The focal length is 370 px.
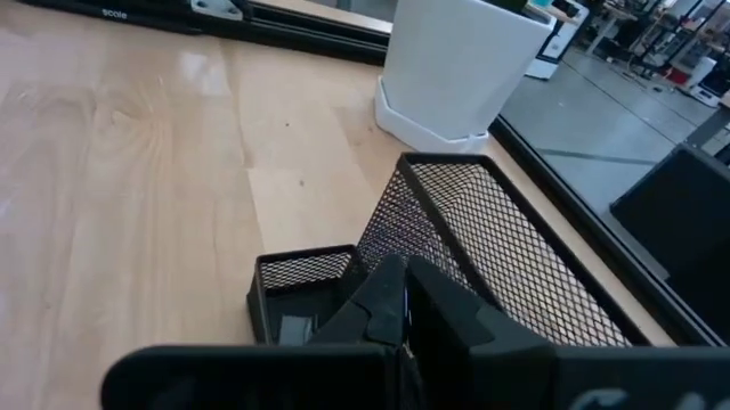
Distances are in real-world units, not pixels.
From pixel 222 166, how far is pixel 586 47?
6.286 meters

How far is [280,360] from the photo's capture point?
35 millimetres

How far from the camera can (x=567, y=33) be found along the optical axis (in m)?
3.534

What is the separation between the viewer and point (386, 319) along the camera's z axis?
66mm

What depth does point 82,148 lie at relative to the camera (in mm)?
226

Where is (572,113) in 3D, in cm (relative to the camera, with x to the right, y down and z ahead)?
(188.0, -85.7, 335.4)

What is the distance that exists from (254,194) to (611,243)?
31.2 cm

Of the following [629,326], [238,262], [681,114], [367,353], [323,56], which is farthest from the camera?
[681,114]

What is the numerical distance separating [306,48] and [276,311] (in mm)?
341

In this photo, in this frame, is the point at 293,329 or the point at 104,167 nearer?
the point at 293,329

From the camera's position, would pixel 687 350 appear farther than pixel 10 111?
No

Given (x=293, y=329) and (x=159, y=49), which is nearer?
(x=293, y=329)

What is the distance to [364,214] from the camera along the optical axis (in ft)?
0.889

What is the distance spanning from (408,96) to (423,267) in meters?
0.268

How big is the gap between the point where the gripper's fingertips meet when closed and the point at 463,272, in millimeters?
28

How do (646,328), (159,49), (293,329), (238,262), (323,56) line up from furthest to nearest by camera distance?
1. (323,56)
2. (159,49)
3. (646,328)
4. (238,262)
5. (293,329)

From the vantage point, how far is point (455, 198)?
17.5 centimetres

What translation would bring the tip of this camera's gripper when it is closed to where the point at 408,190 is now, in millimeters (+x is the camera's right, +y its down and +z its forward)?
(7, -25, 42)

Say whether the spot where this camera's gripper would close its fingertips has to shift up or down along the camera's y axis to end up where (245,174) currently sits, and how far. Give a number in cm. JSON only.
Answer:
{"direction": "up", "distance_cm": 4.1}

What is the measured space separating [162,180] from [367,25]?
42.4 centimetres

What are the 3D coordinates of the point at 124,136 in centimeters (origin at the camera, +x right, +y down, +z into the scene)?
(-16.2, -4.7, 24.5)

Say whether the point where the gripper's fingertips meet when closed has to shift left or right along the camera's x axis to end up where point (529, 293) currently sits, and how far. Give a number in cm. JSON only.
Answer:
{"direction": "right", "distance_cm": 5.6}

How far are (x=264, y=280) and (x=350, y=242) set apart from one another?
81mm

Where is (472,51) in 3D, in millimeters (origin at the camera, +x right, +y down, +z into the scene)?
(83, -122, 289)

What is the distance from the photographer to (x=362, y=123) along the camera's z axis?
363 mm

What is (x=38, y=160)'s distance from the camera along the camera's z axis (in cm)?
21.0

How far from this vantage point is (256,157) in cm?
27.5
